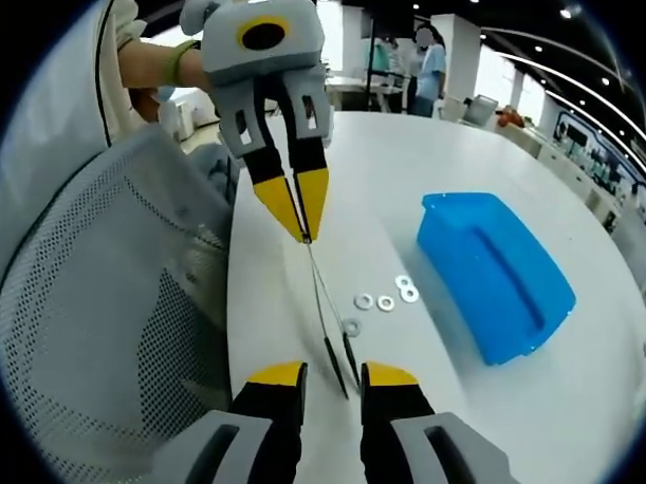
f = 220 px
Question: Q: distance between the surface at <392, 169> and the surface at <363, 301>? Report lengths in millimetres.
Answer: approximately 250mm

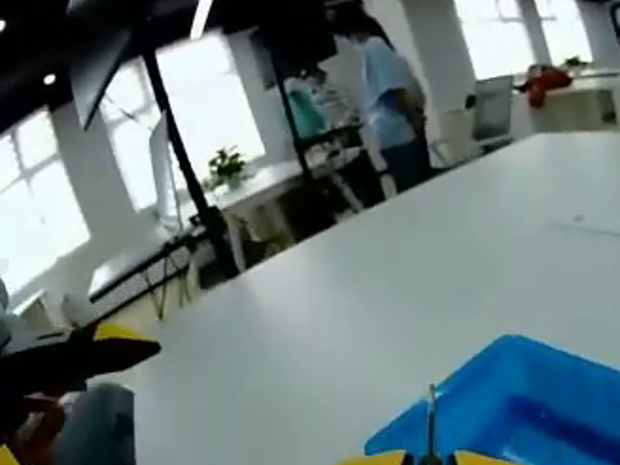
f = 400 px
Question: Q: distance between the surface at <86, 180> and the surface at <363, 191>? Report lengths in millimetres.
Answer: approximately 3249mm

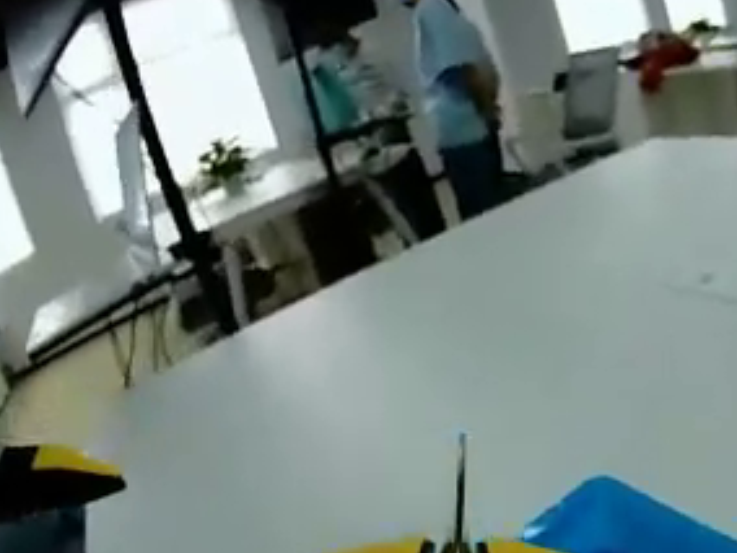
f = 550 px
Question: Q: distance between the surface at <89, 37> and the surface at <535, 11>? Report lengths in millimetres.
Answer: approximately 3618mm

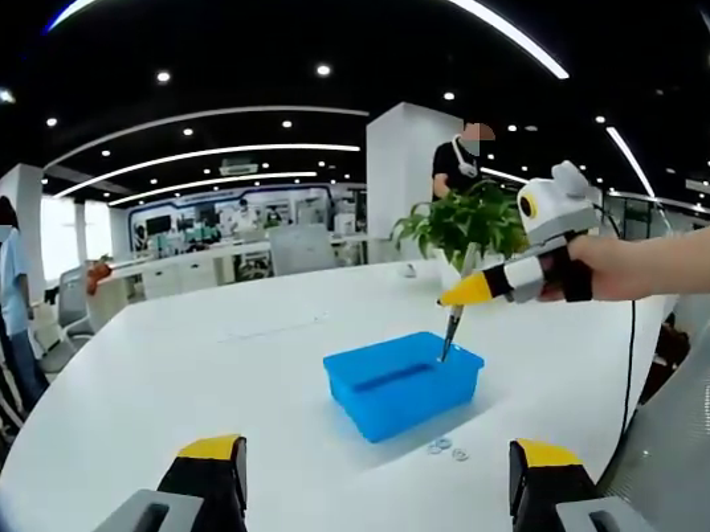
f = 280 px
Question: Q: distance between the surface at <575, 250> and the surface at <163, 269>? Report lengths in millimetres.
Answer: approximately 2819mm

